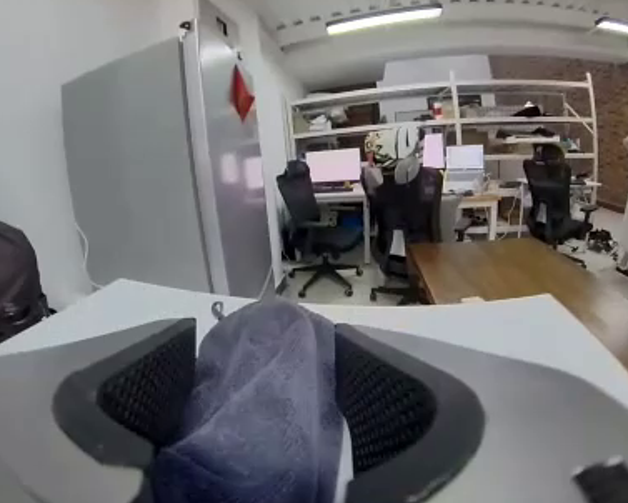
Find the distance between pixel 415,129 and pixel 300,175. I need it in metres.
Around 1.26 m, point to point.

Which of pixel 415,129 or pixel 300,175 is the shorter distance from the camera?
Pixel 415,129 sits closer.

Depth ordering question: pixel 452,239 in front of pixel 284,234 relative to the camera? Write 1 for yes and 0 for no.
1

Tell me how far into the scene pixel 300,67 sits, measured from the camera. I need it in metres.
2.76 m or so.

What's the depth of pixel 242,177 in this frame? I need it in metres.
0.73 m.

